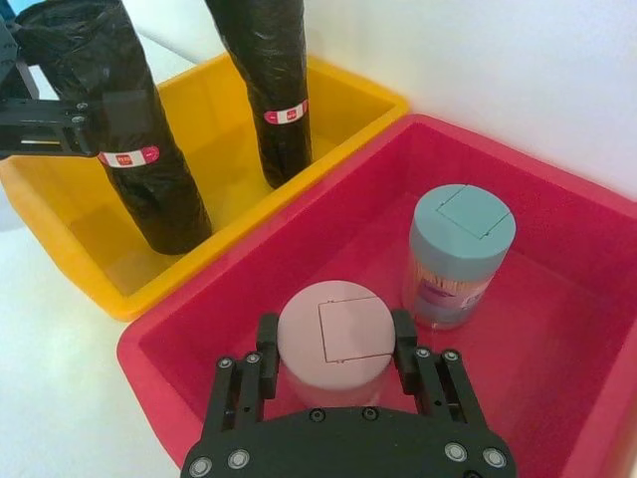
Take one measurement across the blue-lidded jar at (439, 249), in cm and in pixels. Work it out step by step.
Physical span ≈ 4.5 cm
Edges: (410, 235), (492, 276)
Span in pixels = sqrt((492 - 410)^2 + (276 - 235)^2) = 92 px
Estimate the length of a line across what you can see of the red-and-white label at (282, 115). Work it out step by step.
Physical span ≈ 3.1 cm
Edges: (266, 121), (307, 108)
Span in pixels = sqrt((307 - 266)^2 + (121 - 108)^2) = 43 px
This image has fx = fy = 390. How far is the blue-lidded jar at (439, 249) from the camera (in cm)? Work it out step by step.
Depth = focal length * physical span / span in pixels = 390 * 4.5 / 92 = 19.1 cm
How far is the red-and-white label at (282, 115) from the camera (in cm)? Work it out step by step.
Depth = focal length * physical span / span in pixels = 390 * 3.1 / 43 = 28.1 cm
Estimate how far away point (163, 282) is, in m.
0.194
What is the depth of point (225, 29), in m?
0.227
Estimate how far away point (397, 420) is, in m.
0.100
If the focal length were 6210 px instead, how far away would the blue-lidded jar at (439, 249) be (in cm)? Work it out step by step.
Depth = focal length * physical span / span in pixels = 6210 * 4.5 / 92 = 303.8 cm
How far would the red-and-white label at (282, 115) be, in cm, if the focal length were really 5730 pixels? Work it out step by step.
Depth = focal length * physical span / span in pixels = 5730 * 3.1 / 43 = 413.1 cm
